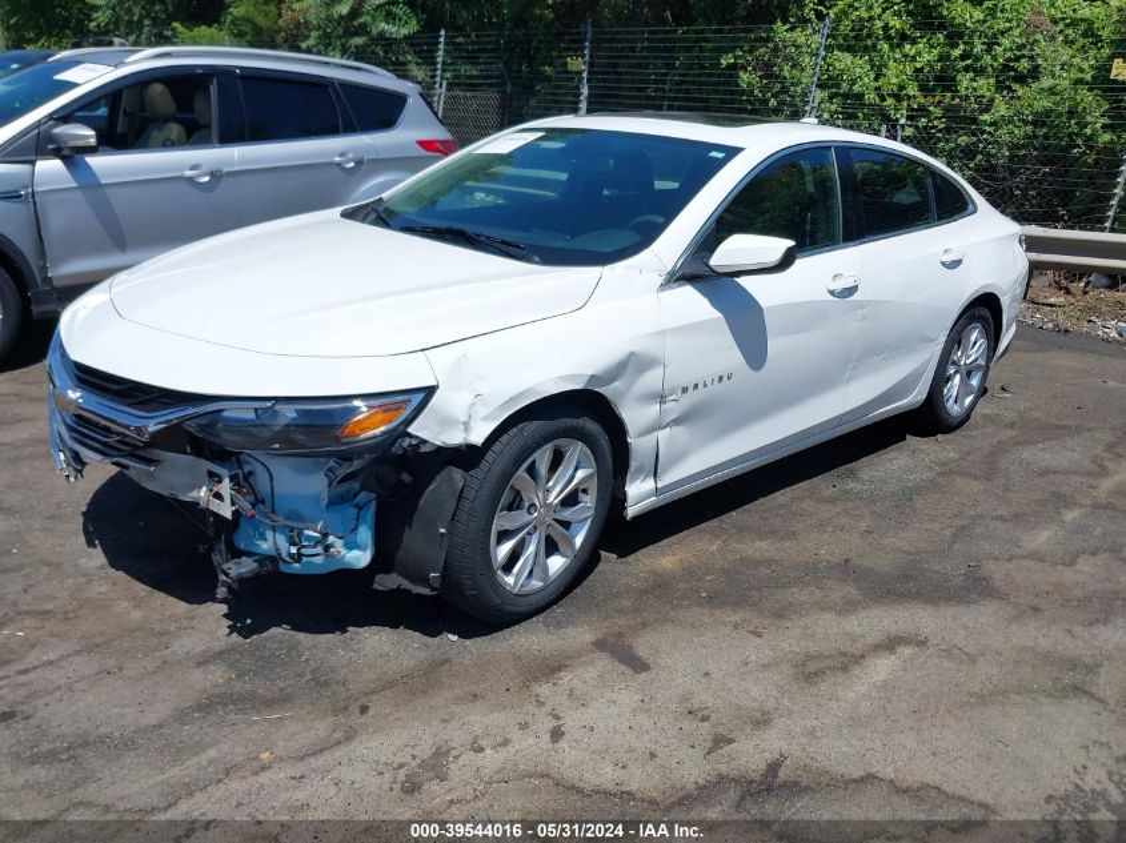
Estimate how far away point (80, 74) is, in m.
6.938
